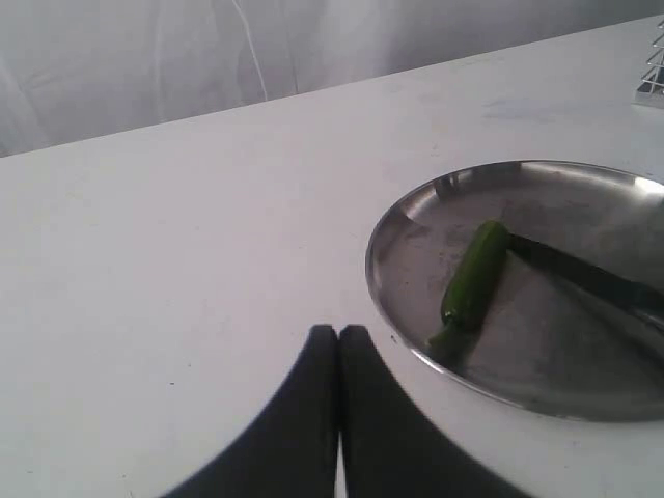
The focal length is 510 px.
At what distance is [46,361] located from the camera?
1.087 feet

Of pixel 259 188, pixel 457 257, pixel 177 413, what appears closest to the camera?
pixel 177 413

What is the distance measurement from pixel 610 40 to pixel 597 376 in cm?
57.0

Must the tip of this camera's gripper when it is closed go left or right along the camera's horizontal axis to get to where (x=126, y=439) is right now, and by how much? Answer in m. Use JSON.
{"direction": "left", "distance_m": 0.111}

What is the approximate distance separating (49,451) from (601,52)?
710 millimetres

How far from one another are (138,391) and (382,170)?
288mm

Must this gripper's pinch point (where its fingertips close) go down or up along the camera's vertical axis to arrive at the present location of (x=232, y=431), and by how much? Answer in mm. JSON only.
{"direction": "down", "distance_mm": 77}

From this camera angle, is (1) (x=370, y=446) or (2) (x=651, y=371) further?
(2) (x=651, y=371)

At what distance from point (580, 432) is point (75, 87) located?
687 mm

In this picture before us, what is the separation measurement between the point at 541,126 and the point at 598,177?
0.379ft

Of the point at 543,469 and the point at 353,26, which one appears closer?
the point at 543,469

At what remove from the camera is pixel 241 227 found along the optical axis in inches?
17.28

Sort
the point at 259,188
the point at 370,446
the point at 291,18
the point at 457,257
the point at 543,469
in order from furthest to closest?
the point at 291,18
the point at 259,188
the point at 457,257
the point at 543,469
the point at 370,446

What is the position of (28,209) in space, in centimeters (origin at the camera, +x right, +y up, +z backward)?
(-30.2, 1.7, -51.7)

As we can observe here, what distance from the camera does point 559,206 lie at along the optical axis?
1.302ft

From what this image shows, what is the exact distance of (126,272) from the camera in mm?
405

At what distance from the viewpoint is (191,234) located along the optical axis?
43.9 cm

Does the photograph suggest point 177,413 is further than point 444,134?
No

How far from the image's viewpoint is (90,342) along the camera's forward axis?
0.34 metres

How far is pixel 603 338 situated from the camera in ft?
0.96

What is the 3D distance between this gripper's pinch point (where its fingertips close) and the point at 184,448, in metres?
0.19

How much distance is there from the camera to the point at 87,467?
264 mm

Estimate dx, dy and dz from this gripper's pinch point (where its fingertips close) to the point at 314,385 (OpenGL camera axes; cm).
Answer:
(-0.4, 0.5, 3.2)

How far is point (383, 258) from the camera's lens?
1.217 feet

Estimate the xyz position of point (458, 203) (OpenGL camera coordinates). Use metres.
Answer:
(0.103, 0.018, -0.413)

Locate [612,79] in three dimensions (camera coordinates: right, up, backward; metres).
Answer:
(0.317, 0.165, -0.580)

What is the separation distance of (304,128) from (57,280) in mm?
309
